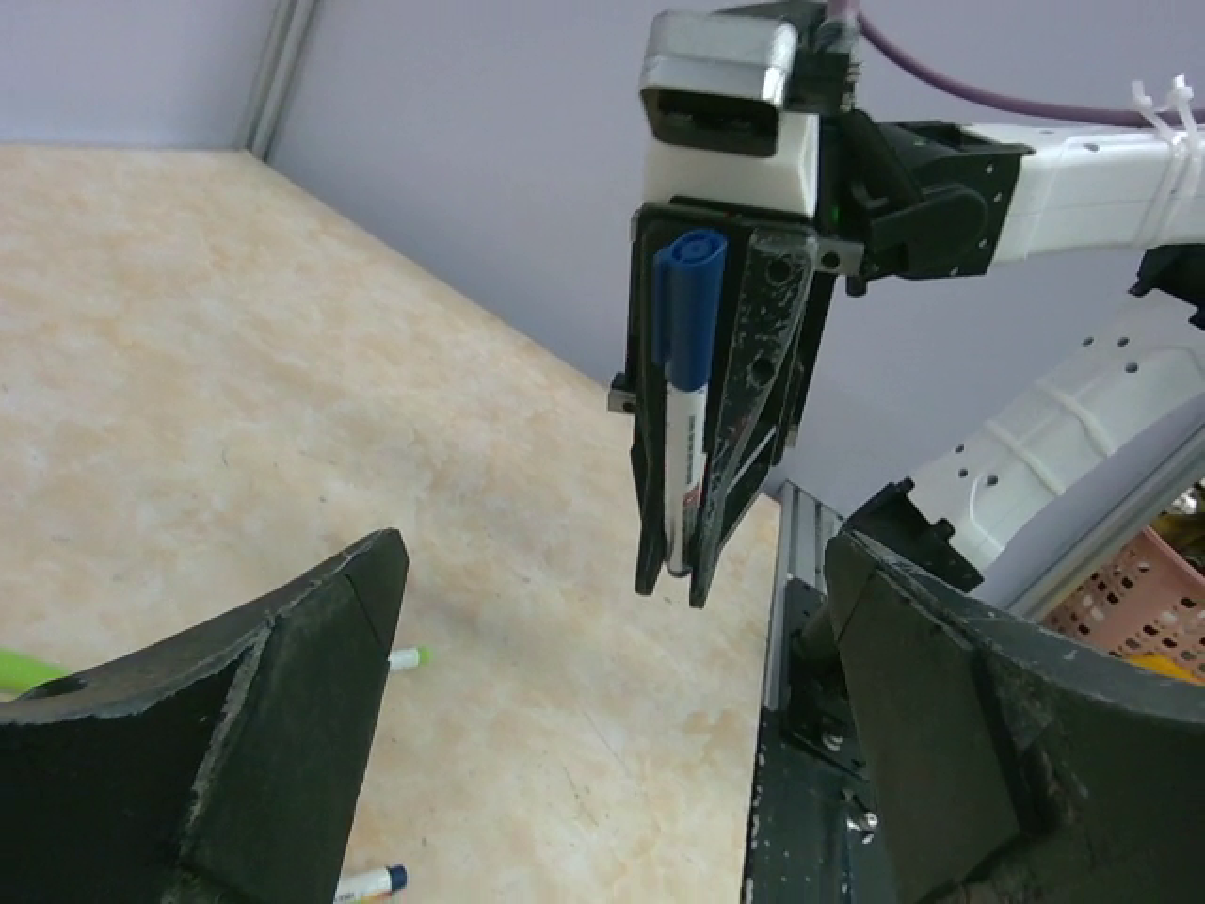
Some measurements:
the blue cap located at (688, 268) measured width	1.5 centimetres
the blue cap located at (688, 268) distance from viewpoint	15.5 centimetres
